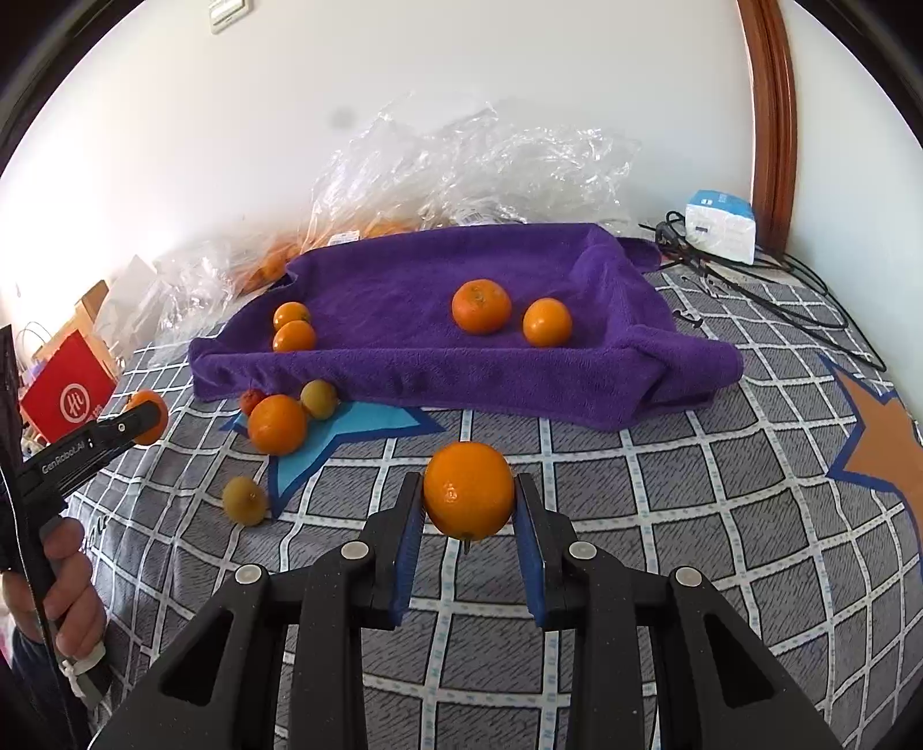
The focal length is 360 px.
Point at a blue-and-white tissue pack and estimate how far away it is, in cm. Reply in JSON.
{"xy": [719, 220], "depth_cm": 28.8}
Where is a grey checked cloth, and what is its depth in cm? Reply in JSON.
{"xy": [725, 490], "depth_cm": 13.4}
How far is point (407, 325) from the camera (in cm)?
27.3
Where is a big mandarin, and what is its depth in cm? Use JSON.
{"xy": [469, 493], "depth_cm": 10.2}
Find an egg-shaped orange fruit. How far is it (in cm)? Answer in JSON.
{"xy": [296, 337], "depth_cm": 24.6}
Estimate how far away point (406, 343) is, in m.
0.257
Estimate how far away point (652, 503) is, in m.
0.142
